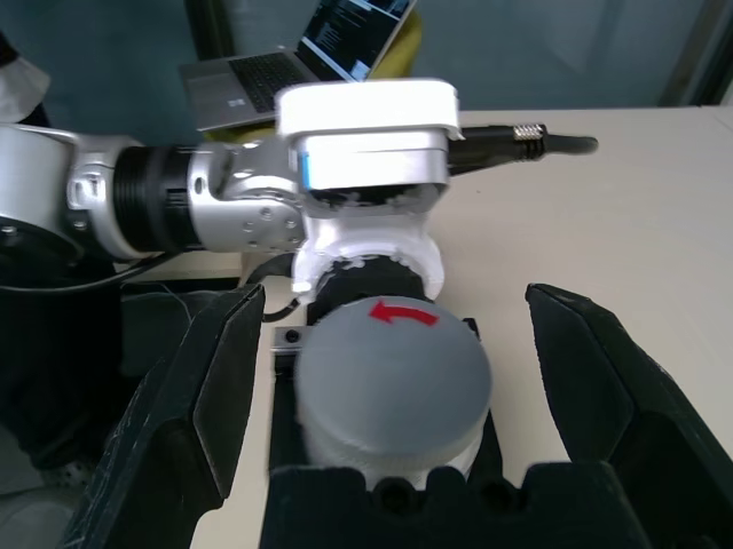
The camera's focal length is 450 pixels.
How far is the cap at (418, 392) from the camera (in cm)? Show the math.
Real size ≈ 5.0 cm
Opposite edges: (296, 392), (490, 392)
Apparent size = 490 - 296 = 194 px
Distance = focal length × real size / apparent size = 450 × 5.0 / 194 = 11.6 cm
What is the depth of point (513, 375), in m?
0.308
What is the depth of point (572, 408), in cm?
9.7
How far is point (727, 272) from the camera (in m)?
0.376
